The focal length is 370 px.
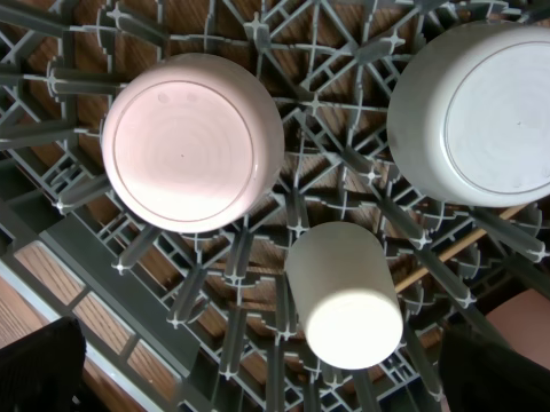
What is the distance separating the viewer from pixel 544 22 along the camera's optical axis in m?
0.264

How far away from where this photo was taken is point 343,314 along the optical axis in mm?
212

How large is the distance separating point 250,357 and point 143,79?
0.860ft

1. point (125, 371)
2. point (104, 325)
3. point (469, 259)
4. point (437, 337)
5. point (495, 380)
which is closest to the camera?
point (495, 380)

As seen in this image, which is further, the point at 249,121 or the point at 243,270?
the point at 243,270

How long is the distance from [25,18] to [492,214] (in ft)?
1.135

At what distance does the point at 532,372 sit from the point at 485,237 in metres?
0.270

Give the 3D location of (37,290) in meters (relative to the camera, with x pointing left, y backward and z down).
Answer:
(0.155, -0.235, 0.055)

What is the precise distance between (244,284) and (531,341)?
210 millimetres

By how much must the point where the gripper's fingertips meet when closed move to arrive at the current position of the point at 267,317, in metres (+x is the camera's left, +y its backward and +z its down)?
(0.003, -0.235, 0.065)

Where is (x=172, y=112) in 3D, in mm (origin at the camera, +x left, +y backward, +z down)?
(56, -202, -51)

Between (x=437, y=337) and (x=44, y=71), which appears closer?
(x=44, y=71)

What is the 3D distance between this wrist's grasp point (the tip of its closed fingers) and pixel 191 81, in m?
0.149

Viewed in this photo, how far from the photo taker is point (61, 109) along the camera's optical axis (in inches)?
11.26

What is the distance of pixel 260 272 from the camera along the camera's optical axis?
0.325 meters

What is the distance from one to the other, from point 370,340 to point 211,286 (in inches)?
6.27

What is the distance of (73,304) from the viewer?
252 millimetres

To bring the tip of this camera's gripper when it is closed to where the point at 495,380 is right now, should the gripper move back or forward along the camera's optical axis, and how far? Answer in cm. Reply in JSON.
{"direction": "back", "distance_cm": 2.0}

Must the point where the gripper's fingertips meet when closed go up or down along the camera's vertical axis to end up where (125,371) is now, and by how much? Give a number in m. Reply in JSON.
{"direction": "down", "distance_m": 0.082}

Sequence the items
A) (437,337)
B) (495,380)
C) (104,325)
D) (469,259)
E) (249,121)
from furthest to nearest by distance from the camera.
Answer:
(437,337)
(469,259)
(104,325)
(249,121)
(495,380)

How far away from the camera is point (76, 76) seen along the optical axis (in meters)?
0.226

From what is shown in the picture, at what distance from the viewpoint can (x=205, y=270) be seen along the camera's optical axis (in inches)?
12.41

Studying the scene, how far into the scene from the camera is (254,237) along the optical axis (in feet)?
1.007

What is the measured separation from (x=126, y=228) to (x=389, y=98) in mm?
231

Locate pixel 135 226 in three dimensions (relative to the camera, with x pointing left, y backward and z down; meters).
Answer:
(0.116, -0.307, 0.017)

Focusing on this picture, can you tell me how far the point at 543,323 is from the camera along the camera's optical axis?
10.08 inches

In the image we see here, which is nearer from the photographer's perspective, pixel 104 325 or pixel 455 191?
pixel 455 191
